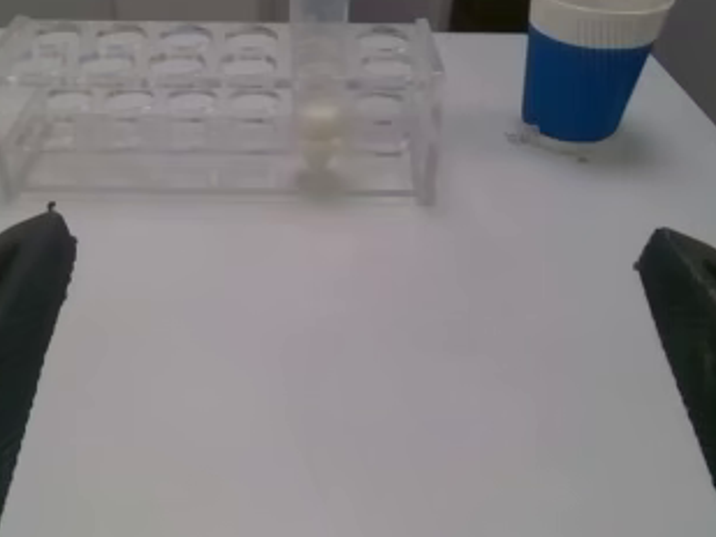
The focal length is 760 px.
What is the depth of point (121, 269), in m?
0.369
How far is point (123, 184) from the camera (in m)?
0.421
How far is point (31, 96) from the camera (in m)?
0.399
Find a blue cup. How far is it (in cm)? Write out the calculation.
Position in the image: (568, 98)
Endpoints: (528, 51), (644, 59)
Size in pixels = √((644 - 528)² + (59 - 51)²) = 116 px
Actual size ≈ 6.3 cm
Distance = focal length · actual size / size in pixels = 760 · 6.3 / 116 = 41.3 cm
